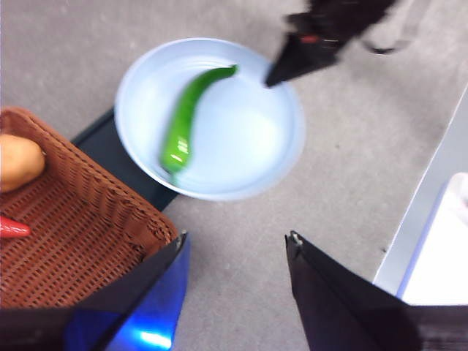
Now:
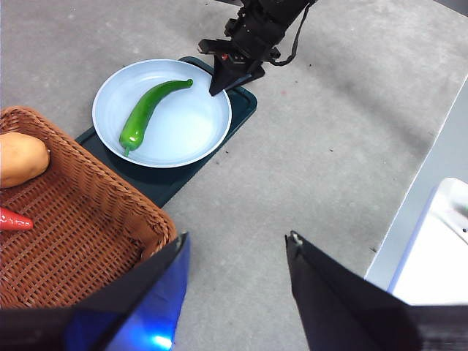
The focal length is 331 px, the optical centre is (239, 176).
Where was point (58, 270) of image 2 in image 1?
[57, 278]
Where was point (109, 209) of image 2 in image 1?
[108, 214]
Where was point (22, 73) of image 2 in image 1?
[15, 71]
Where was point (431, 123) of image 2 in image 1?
[440, 115]
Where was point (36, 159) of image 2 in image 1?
[30, 162]
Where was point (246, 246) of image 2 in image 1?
[251, 248]
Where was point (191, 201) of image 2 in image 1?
[194, 203]
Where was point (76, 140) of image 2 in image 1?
[72, 141]
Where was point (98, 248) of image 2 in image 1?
[98, 254]
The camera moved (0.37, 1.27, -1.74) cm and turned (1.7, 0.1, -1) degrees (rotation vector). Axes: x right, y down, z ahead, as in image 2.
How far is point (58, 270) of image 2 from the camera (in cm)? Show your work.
In image 1: (57, 278)
Lens distortion: small
Corrected for the turn = (57, 278) rotated by (-1.7, -0.1, 1) degrees = (53, 286)
Parallax in y = 286 − 270 = 16 px
Pixels from centre = 286 − 176 = 110 px
Depth = (focal length × move down − pixels from centre × move ahead) ÷ parallax = (331 × 1.27 − 110 × (-1.74)) ÷ 16 = (420.37 − (-191.4)) ÷ 16 = 611.77 ÷ 16 = 38.2 cm
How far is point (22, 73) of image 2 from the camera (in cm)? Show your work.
In image 1: (15, 71)
Lens distortion: small
Corrected for the turn = (15, 71) rotated by (-1.7, -0.1, 1) degrees = (18, 78)
Parallax in y = 78 − 73 = 5 px, too small to triangulate
Depth by eye ≈ 53.6 cm
